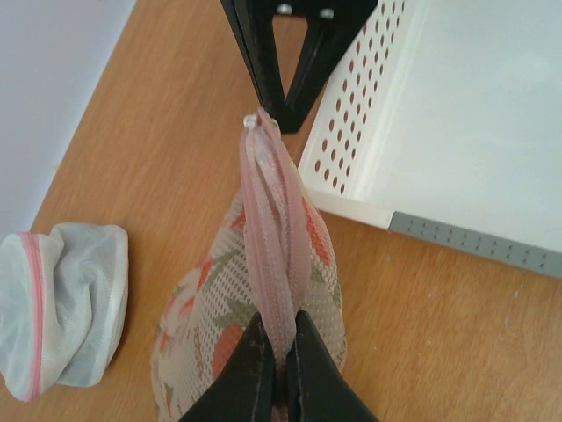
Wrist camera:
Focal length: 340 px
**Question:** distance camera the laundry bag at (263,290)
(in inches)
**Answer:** About 3.4 in.

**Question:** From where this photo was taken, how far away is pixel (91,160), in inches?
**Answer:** About 18.9 in.

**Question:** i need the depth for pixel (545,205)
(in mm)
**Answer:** About 221 mm.

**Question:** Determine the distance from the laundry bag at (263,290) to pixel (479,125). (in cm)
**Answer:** About 24.1 cm.

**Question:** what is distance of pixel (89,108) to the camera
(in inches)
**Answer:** About 20.6 in.

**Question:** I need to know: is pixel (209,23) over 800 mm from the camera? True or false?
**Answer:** False.

